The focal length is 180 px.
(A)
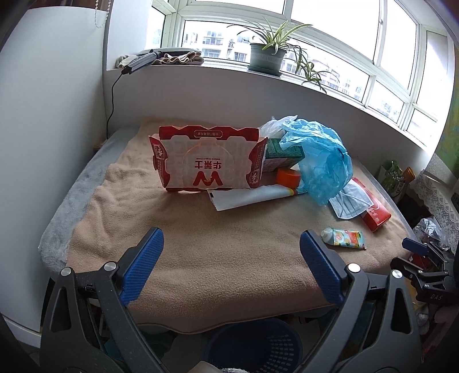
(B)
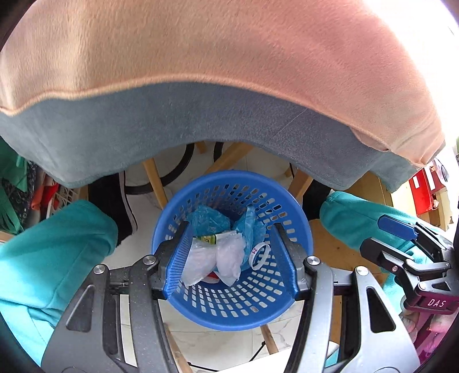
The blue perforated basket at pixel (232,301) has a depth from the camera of 289 millimetres.
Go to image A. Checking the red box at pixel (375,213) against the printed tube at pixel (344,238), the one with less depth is the printed tube.
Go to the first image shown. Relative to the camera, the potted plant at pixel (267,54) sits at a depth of 533 millimetres.
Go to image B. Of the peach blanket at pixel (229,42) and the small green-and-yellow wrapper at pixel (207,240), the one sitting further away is the small green-and-yellow wrapper.
